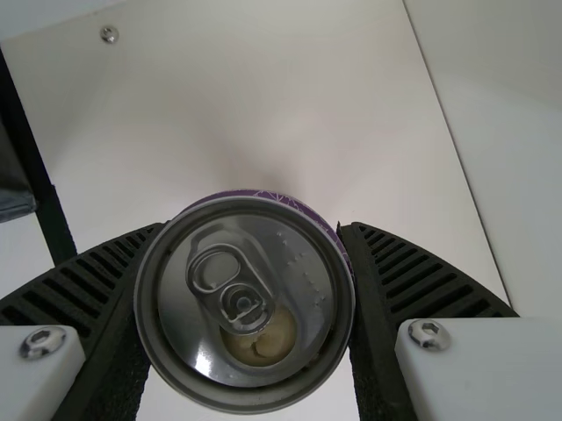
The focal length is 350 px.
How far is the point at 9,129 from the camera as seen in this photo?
24.8 cm

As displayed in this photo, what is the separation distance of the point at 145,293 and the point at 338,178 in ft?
0.64

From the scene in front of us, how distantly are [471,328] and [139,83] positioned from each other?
10.38 inches

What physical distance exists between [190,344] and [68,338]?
0.091ft

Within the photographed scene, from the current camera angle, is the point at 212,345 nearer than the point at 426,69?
Yes

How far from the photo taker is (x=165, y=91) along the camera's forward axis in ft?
0.84

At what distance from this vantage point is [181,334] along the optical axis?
8.4 centimetres

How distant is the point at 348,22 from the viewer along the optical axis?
260 mm

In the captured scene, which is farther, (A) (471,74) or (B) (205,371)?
(A) (471,74)

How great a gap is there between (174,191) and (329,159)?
11.8 centimetres

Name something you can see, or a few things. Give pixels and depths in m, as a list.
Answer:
- can [255,303]: 0.083 m

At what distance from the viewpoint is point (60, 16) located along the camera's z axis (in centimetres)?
24.9

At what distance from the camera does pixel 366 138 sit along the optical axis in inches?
10.21

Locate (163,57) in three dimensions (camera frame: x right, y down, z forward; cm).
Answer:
(-8.8, -11.4, 25.5)

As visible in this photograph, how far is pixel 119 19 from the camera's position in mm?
254

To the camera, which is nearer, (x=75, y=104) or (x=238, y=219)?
(x=238, y=219)

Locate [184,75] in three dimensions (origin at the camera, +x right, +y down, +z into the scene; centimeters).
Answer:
(-7.2, -10.0, 25.5)

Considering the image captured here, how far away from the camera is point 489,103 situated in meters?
0.23
